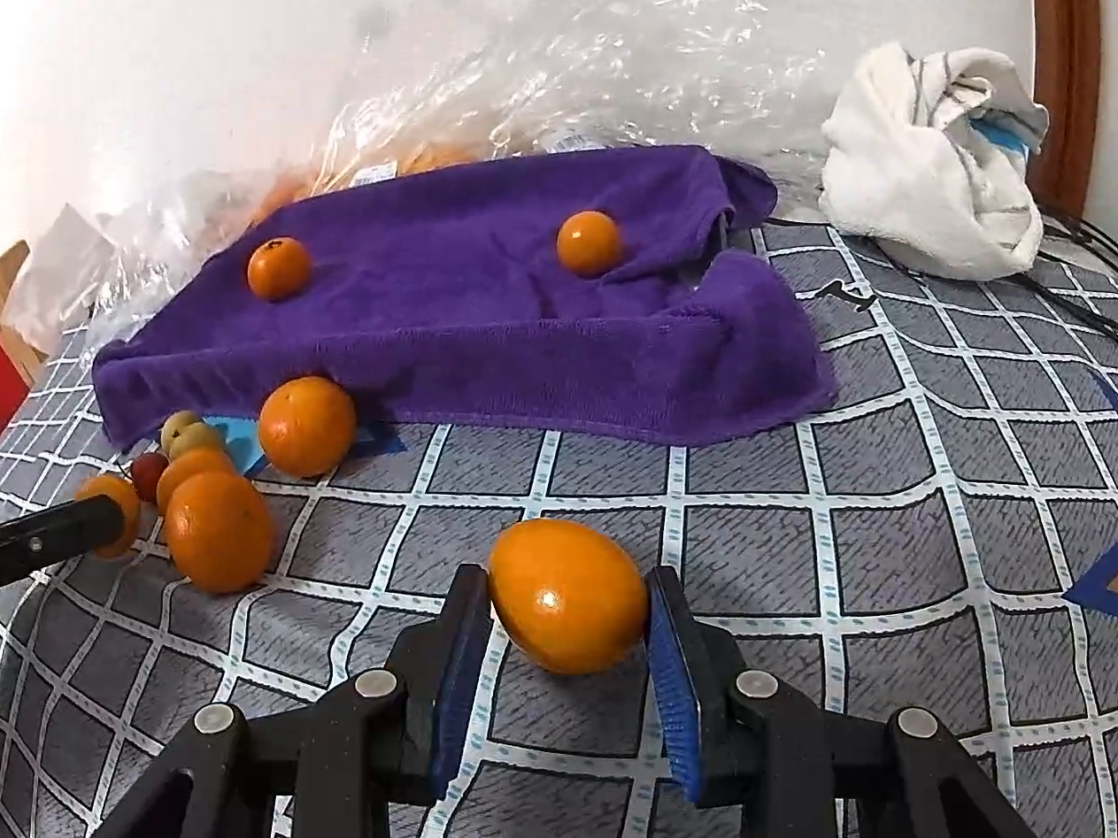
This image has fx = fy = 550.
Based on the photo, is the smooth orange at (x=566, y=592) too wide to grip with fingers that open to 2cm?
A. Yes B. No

A

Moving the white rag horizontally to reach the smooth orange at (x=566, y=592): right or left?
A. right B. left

B

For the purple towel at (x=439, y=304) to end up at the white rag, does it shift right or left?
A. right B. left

A

